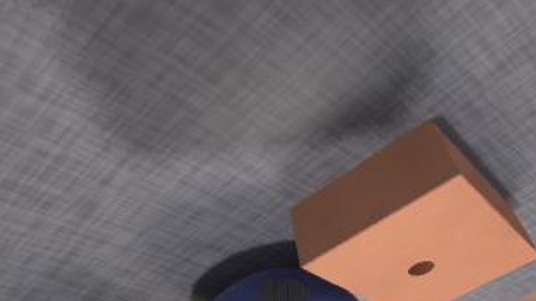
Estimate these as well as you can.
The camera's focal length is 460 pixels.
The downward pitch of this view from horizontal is 44°.
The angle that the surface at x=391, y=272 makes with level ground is 0°.
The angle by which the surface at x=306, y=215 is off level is 90°.
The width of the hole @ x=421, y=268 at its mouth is 1.2 cm.
